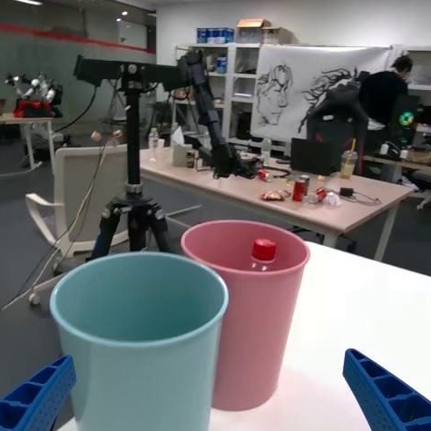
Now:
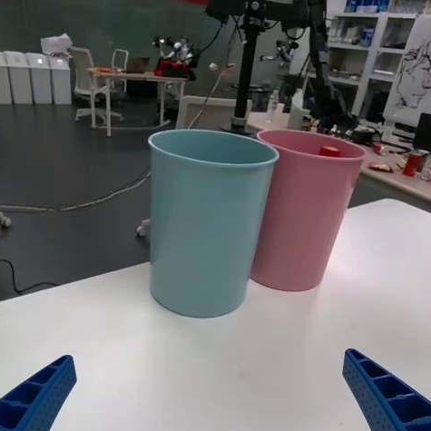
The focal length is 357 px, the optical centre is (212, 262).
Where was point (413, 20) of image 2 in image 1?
[257, 49]
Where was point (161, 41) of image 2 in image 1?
[16, 78]
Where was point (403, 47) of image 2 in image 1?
[254, 72]
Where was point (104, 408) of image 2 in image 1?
out of view
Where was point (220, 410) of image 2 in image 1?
out of view
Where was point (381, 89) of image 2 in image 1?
[243, 109]
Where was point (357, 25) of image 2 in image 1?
[210, 54]
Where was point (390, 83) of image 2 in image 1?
[250, 104]
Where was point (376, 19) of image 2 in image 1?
[226, 49]
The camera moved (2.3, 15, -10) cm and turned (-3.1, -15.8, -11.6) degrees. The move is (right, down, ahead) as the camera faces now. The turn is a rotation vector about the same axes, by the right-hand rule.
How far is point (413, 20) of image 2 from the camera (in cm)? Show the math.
In image 1: (257, 49)
Lens distortion: small
Corrected for the turn = (257, 49) rotated by (3.1, 15.8, 11.6) degrees = (418, 25)
Shift in x = 418 - 413 = 5 px, too small to triangulate
Depth by eye ~ 567.9 cm
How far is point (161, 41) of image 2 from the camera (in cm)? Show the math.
In image 1: (16, 78)
Lens distortion: small
Corrected for the turn = (16, 78) rotated by (3.1, 15.8, 11.6) degrees = (164, 47)
Shift in y = 47 - 41 = 6 px, too small to triangulate
Depth by eye ~ 548.8 cm
